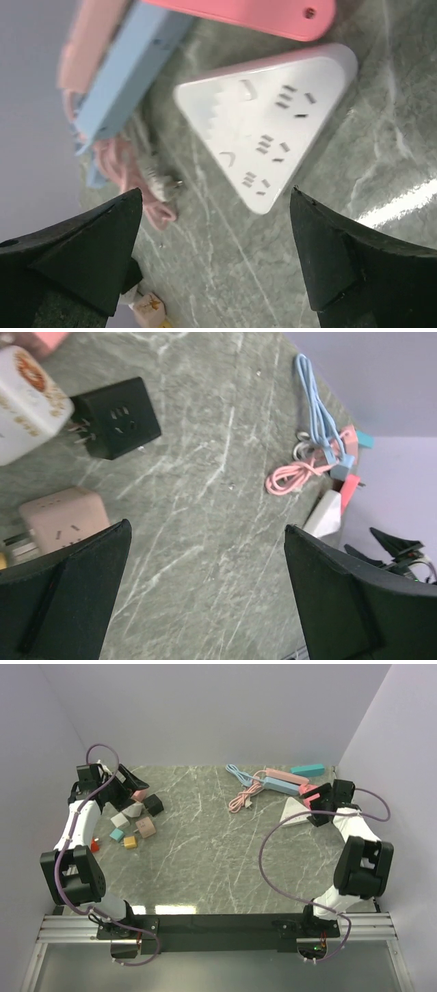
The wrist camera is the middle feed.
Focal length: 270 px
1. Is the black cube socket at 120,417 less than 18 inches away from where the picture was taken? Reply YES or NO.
YES
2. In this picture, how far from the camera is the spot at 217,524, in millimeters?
approximately 439 millimeters
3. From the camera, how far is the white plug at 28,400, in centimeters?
approximately 18 centimeters
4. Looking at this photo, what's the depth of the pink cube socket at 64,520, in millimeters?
approximately 221 millimeters
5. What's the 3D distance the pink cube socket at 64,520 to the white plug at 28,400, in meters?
approximately 0.09 meters
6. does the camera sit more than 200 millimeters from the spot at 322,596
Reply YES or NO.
NO
